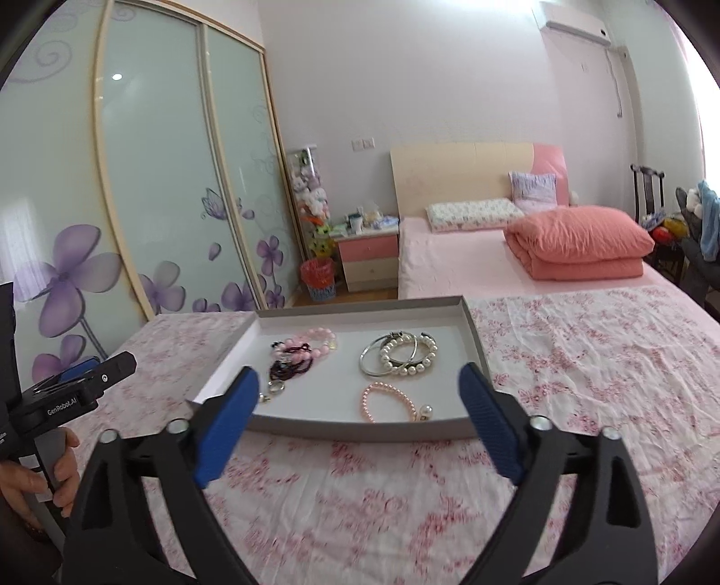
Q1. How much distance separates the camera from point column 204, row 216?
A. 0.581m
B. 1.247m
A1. B.

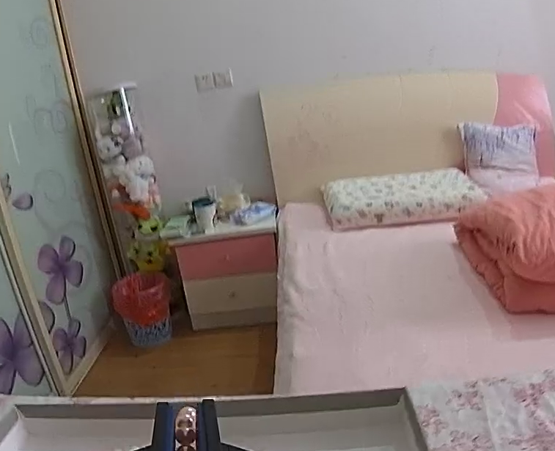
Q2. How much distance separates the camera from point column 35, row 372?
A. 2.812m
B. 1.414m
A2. B.

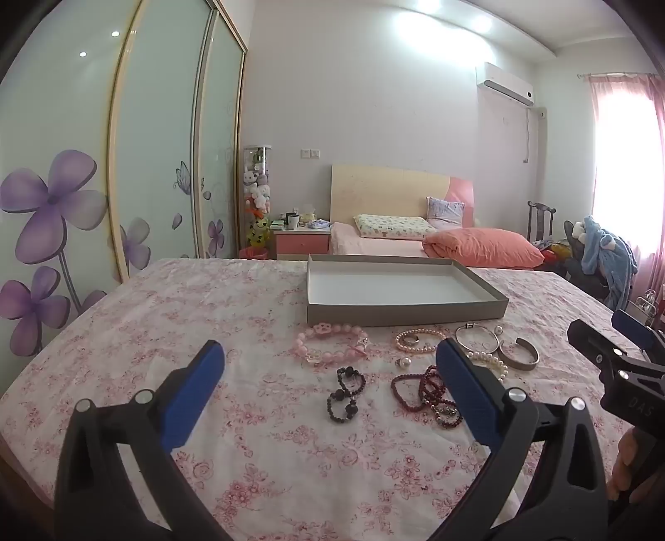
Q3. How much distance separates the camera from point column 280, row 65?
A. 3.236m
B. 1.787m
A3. B.

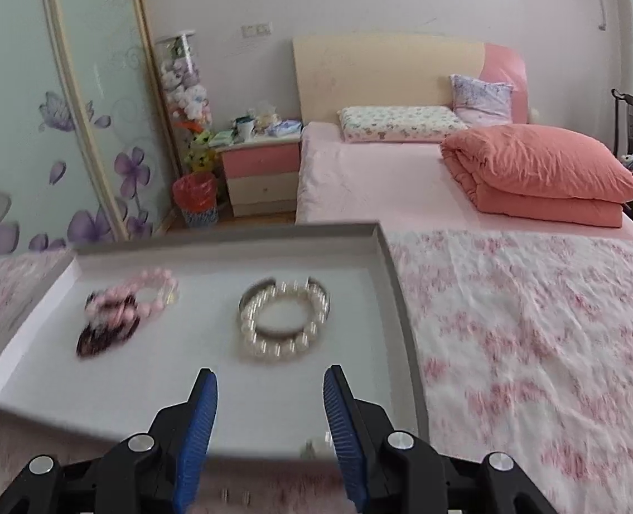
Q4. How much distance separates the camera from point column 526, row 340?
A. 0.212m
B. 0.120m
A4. A.

